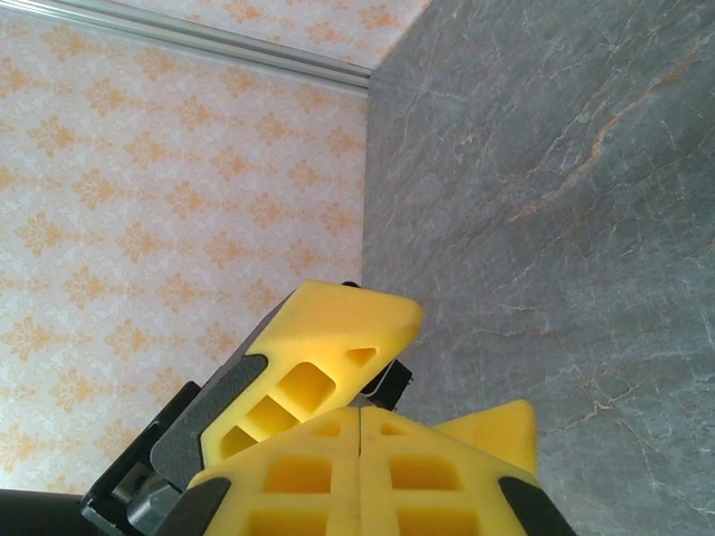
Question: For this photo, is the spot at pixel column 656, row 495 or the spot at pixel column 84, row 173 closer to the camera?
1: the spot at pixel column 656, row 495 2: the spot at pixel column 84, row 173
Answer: 1

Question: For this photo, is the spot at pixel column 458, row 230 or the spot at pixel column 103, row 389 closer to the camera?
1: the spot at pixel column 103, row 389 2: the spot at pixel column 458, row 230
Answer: 2

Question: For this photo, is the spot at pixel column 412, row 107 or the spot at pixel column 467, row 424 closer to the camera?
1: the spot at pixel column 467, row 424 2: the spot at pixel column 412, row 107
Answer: 1

